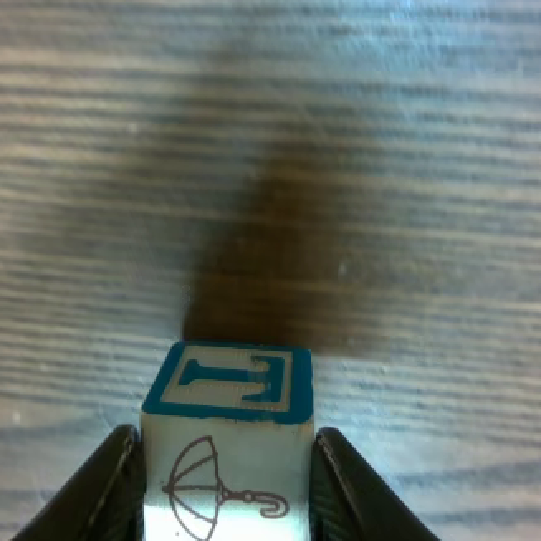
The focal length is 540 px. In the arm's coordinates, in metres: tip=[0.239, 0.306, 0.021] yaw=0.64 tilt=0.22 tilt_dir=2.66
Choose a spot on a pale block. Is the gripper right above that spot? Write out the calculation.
Pale block: pixel (225, 419)
Going straight down, the gripper lands at: (225, 457)
Gap right in the image ~ 0.001 m
Gap up in the image ~ 0.013 m
Image right, in the arm's axes = (cos(yaw), sin(yaw)) = (cos(0.64), sin(0.64)) = (0.802, 0.597)
Image up, in the arm's axes = (-sin(yaw), cos(yaw)) = (-0.597, 0.802)
Move = gap right * image right + gap up * image up = 0.001 * (0.802, 0.597) + 0.013 * (-0.597, 0.802) = (-0.007, 0.011) m
Target = tip + move = (0.239, 0.306) + (-0.007, 0.011) = (0.232, 0.317) m
Length of the move = sqrt((-0.007)**2 + 0.011**2) = 0.013 m
Lined up (within 0.02 m)? 0.013 < 0.02, so yes
